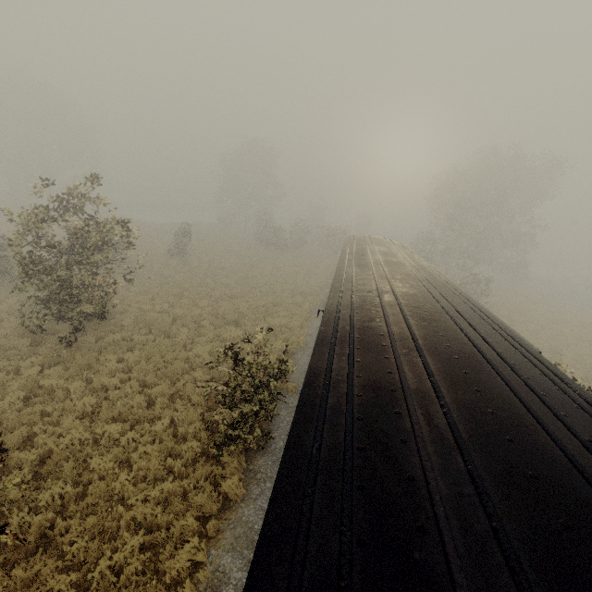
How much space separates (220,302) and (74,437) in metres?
11.7

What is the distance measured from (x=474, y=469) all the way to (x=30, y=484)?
30.2ft

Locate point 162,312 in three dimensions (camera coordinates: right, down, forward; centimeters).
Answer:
(-746, 90, 1652)

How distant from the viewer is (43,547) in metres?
5.99

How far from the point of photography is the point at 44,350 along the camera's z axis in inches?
445

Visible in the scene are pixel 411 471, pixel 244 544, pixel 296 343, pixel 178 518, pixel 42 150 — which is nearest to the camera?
pixel 411 471

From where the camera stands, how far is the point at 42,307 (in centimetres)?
1161

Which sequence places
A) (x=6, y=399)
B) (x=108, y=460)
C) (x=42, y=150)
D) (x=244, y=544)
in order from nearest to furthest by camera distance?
(x=244, y=544) < (x=108, y=460) < (x=6, y=399) < (x=42, y=150)

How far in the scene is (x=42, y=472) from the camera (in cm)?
725

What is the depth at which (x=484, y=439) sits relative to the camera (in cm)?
233

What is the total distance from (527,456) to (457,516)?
916mm

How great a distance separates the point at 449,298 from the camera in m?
6.52

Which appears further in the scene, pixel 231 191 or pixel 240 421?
pixel 231 191

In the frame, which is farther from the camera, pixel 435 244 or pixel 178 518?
pixel 435 244

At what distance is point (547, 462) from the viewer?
219 centimetres

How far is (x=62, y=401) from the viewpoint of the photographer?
9508 millimetres

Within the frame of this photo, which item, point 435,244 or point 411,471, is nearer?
point 411,471

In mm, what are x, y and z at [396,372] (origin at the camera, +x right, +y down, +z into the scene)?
(1099, 836, 3242)

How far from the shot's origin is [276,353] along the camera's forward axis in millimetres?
13734

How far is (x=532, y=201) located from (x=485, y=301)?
55.8 ft

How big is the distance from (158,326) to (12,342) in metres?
5.34
